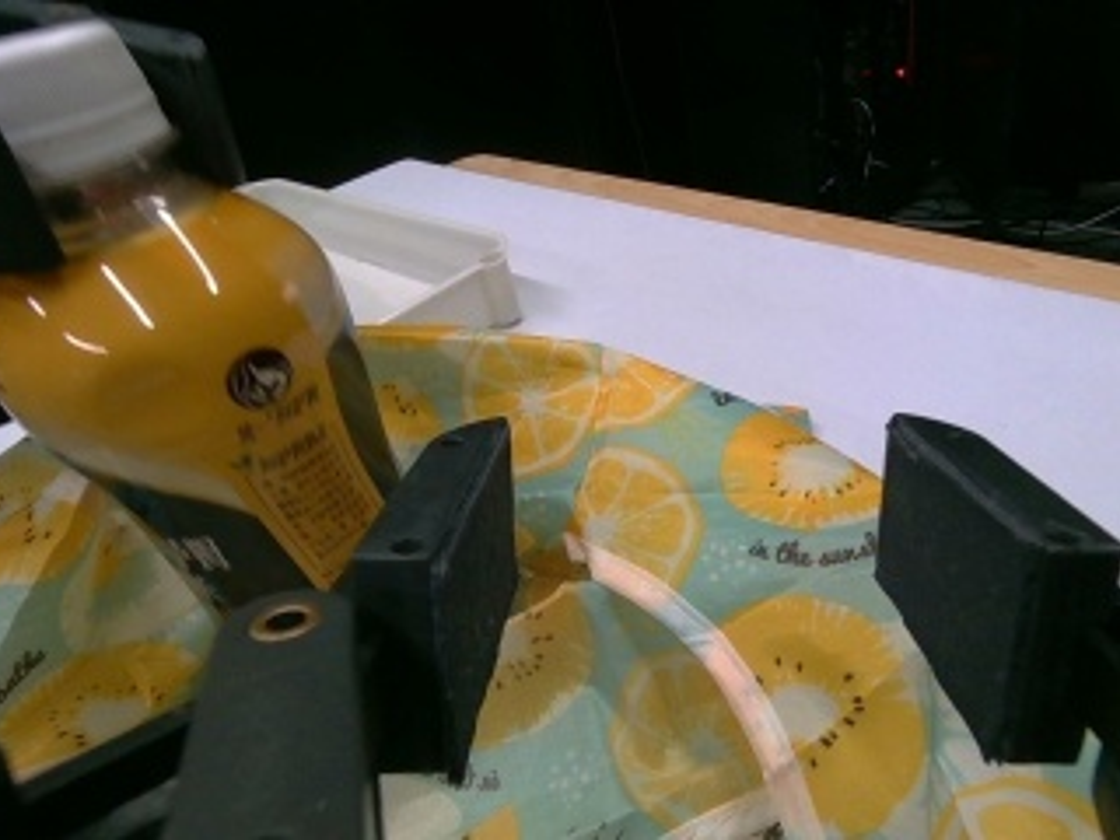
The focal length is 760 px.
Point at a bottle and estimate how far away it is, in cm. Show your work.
Location: (169, 351)
Endpoints: (16, 419), (251, 199)
Size in pixels = sqrt((251 - 16)**2 + (419 - 199)**2) = 322 px
True size ~ 5.2 cm
Distance from the camera = focal length * true size / size in pixels = 760 * 5.2 / 322 = 12.3 cm
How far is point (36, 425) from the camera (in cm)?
12.2
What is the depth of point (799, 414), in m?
0.294
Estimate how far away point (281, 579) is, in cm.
15.2
